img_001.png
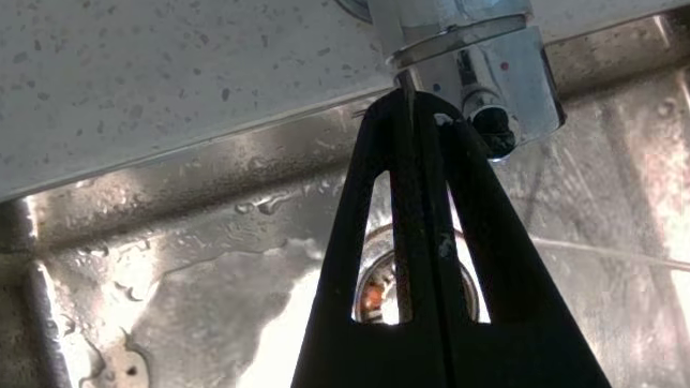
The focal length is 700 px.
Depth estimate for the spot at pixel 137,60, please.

approx. 26.0 cm

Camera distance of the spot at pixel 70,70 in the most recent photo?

approx. 25.8 cm

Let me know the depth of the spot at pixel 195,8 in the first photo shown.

approx. 26.3 cm

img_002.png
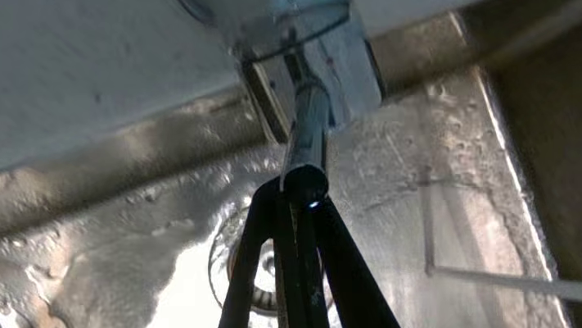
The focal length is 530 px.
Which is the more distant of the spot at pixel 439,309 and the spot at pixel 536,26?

the spot at pixel 439,309

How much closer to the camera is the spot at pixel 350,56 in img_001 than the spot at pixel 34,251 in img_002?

16.4 cm

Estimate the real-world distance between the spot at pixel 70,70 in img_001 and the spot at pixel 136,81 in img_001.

approx. 2.5 cm

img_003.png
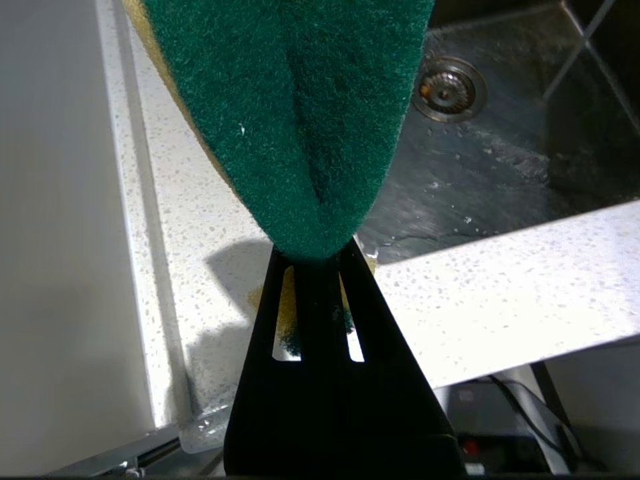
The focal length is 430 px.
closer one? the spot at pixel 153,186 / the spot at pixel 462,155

the spot at pixel 153,186

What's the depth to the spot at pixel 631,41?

approx. 63.9 cm

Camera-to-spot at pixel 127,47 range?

approx. 37.0 cm

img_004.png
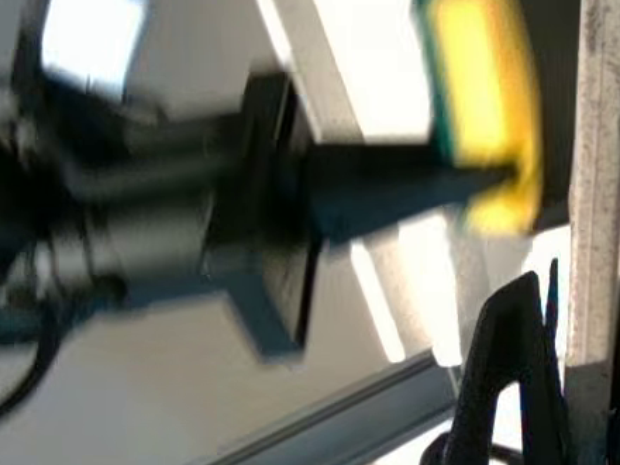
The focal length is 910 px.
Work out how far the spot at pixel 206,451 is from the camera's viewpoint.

approx. 79.5 cm

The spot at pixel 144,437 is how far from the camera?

approx. 77.2 cm

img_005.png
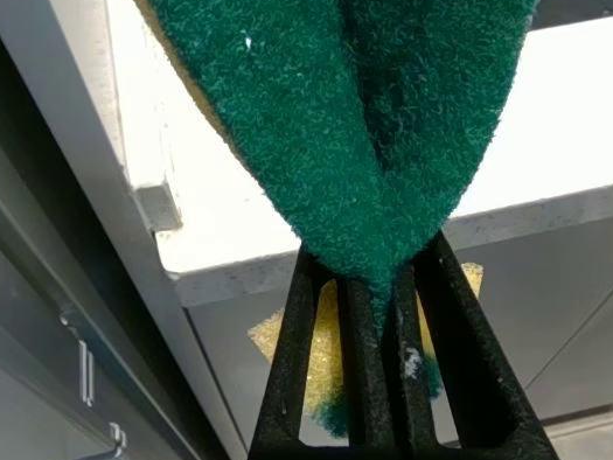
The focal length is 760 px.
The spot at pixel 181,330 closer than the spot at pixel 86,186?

no

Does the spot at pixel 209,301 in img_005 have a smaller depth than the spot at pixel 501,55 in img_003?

yes

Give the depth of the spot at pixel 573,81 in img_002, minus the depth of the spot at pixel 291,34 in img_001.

13.6 cm

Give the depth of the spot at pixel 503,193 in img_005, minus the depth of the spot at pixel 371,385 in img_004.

-51.9 cm

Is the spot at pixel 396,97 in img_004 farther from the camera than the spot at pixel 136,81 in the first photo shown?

yes

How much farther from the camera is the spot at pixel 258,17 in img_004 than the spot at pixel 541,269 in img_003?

51.3 cm

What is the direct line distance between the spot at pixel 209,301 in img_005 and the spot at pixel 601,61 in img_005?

approx. 23.4 cm

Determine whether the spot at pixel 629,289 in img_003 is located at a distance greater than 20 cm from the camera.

yes

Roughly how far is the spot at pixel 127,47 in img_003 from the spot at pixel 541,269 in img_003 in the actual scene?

approx. 39.4 cm

